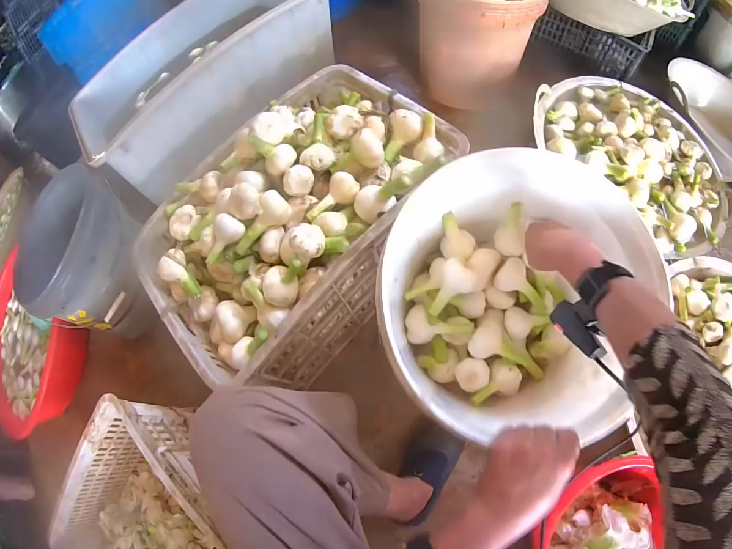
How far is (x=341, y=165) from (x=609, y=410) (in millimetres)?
492

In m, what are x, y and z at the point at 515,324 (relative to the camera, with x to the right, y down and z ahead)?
(0.239, 0.079, 0.562)

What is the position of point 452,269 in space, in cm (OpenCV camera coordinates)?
(11.7, -0.8, 49.9)

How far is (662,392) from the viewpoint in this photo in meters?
0.195

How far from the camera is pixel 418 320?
576 millimetres

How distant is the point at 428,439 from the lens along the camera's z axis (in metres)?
0.622

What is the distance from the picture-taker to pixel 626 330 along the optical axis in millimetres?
266

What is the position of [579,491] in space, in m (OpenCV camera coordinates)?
(0.280, 0.303, 0.392)

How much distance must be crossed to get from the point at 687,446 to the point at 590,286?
0.181 metres

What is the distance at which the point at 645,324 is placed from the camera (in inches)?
10.04

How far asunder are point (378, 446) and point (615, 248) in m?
0.560

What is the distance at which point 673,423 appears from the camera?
17.9 cm

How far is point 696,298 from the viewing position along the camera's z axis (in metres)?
0.510

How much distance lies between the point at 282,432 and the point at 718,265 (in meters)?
0.863

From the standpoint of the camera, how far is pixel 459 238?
1.721 ft

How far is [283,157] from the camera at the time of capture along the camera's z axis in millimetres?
535
